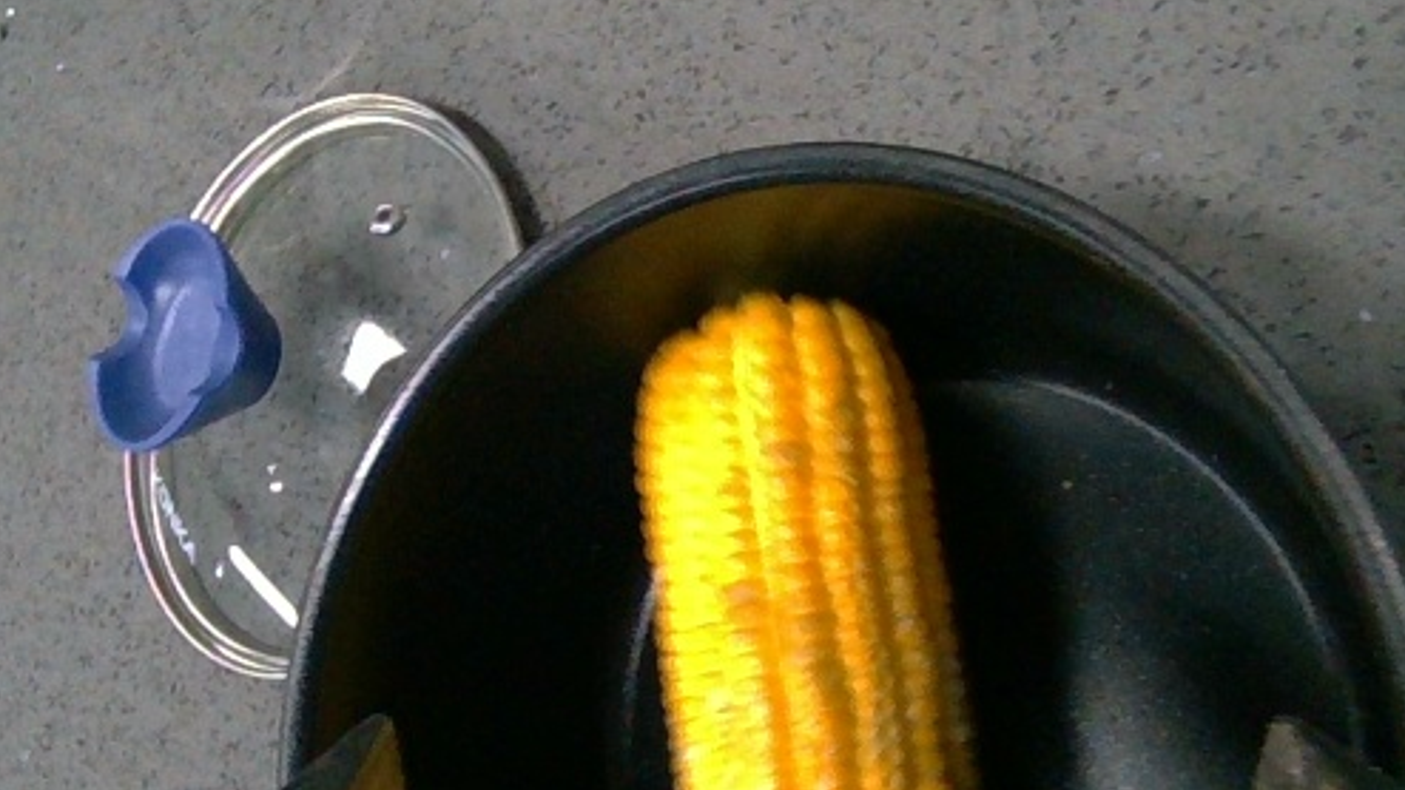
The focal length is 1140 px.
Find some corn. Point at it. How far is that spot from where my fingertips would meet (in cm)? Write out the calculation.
Where the fingertips would meet: at (801, 745), depth: about 10.0 cm
Corn: at (809, 640), depth: about 17.6 cm
Ahead = object depth - fingertip depth = 17.6 - 10.0 = 7.6 cm
Right of the fingertips: about 0.7 cm
Down from the fingertips: about 0.1 cm
Straight-line distance = sqrt(ahead^2 + right^2 + down^2) = sqrt(7.6^2 + 0.7^2 + 0.1^2) = 7.6 cm
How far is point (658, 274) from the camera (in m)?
0.183
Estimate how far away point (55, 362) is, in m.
0.424
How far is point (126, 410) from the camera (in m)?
0.295
